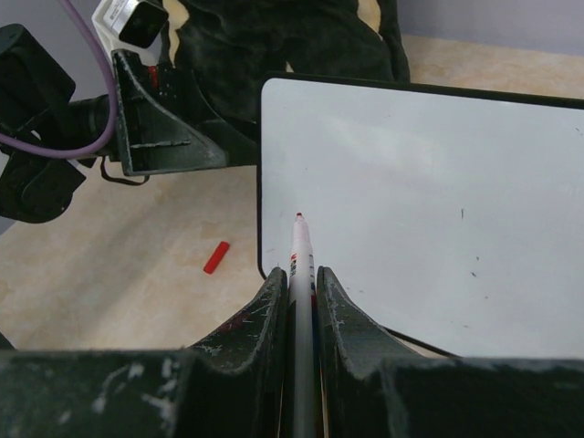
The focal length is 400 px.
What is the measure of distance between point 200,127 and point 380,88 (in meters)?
0.192

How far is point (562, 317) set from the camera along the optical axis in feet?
0.842

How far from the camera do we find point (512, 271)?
0.267 metres

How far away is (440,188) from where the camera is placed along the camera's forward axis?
28.0 centimetres

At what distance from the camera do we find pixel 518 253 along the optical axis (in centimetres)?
26.2

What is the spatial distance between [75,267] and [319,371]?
1.738ft

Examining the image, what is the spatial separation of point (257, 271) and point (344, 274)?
0.133 m

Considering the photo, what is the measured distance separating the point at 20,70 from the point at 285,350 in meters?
0.350

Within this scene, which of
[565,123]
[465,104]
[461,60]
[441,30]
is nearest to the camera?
[565,123]

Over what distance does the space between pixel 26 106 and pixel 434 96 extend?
33.0 centimetres

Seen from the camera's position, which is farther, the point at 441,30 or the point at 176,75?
the point at 441,30

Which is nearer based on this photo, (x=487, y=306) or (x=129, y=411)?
(x=129, y=411)

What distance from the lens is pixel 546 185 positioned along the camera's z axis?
0.786 feet

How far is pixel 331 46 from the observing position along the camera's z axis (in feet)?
1.476

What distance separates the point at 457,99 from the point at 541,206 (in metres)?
0.089

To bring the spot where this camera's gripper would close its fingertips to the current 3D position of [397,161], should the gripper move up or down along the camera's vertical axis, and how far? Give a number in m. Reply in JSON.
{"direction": "up", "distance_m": 0.064}

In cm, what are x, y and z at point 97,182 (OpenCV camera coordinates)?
(-30.4, -5.7, 63.6)

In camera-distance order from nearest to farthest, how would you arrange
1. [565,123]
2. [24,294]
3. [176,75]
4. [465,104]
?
[565,123] < [465,104] < [176,75] < [24,294]

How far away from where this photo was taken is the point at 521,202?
251 millimetres

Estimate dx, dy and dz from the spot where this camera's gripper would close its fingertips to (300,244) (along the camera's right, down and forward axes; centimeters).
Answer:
(-0.1, -1.1, 2.0)

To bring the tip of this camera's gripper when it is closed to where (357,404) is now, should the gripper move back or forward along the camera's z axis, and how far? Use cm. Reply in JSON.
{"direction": "back", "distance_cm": 10.2}

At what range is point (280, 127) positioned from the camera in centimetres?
34.6

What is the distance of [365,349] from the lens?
77mm

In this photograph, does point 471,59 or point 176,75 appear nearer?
point 176,75

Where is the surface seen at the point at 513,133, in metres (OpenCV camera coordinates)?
(0.141, -0.054, 0.241)

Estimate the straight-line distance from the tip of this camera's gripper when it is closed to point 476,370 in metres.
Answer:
0.117

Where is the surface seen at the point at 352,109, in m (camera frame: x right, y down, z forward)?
(0.047, -0.084, 0.301)
